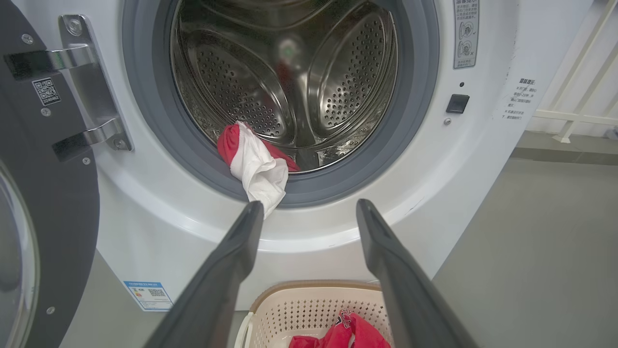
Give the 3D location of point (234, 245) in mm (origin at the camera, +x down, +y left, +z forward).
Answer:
(20, 27, 83)

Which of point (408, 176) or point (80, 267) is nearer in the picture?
point (80, 267)

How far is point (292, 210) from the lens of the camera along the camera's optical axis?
368 mm

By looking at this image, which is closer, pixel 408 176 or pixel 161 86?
pixel 161 86

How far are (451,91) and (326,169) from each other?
0.659 feet

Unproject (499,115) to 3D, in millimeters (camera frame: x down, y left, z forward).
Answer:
(-87, -227, 273)

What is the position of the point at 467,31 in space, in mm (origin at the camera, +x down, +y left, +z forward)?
(-165, -165, 237)

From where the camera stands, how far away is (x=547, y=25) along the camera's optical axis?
0.718 feet

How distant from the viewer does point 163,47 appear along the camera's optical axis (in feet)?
0.825

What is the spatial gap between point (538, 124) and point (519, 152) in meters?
0.290

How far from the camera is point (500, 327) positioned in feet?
1.756

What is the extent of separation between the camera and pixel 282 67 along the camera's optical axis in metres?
0.566

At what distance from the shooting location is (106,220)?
0.328 m

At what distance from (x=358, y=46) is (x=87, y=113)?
0.528 meters

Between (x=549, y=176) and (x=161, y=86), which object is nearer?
(x=161, y=86)

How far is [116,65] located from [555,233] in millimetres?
1270

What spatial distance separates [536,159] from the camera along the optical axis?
128.8 cm

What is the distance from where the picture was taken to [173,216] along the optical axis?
341 mm

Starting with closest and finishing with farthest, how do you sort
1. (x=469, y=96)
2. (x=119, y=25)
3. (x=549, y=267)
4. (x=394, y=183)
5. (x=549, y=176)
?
(x=119, y=25), (x=469, y=96), (x=394, y=183), (x=549, y=267), (x=549, y=176)

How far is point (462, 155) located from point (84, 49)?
444 millimetres

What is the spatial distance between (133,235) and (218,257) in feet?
1.197

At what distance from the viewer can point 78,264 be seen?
0.242 m

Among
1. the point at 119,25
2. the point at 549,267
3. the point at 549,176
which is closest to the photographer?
the point at 119,25
